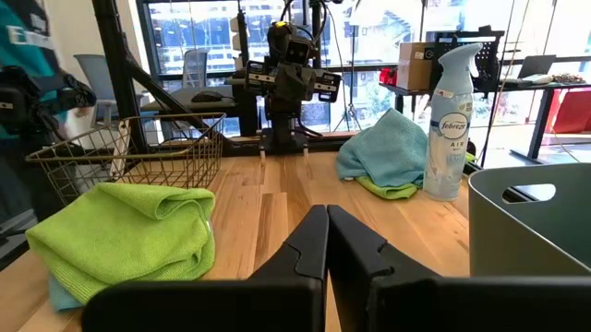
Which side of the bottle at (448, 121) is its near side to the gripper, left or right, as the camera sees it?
left
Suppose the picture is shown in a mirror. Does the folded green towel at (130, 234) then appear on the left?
no
